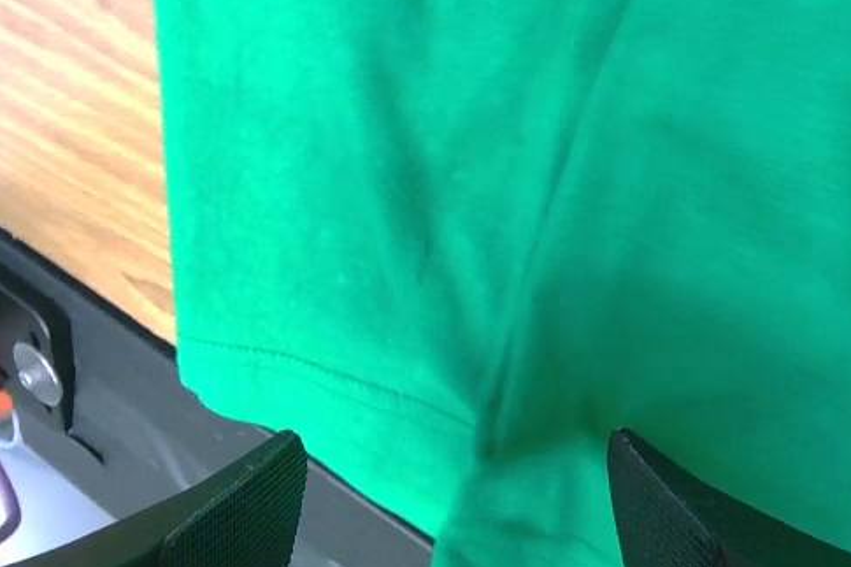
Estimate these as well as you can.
Query: How far would my fingertips travel in a straight line to get to the green fabric near column 520, row 195?
Result: 5.5 centimeters
